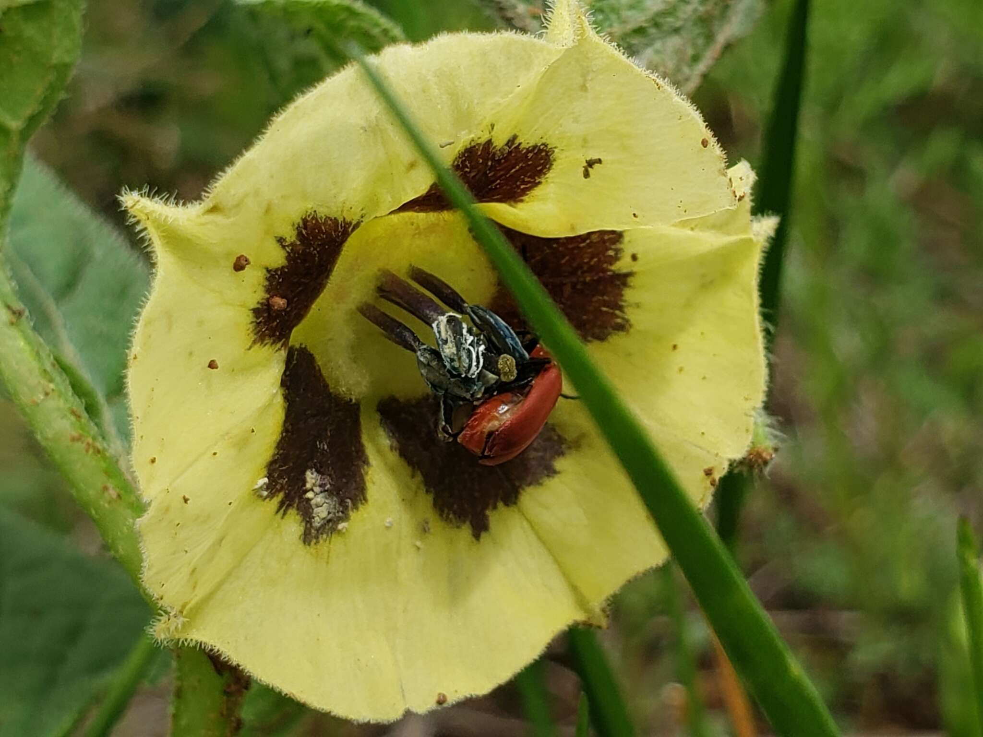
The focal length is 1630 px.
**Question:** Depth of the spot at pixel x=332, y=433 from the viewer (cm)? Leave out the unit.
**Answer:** 5.3

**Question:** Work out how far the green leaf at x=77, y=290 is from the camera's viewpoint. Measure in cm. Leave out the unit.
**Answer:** 6.6

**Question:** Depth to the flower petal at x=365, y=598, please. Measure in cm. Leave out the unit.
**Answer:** 5.1

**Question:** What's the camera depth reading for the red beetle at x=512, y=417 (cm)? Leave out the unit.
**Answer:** 4.9

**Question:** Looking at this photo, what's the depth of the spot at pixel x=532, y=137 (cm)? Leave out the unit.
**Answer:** 4.8

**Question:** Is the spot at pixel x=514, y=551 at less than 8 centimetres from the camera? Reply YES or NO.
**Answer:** YES

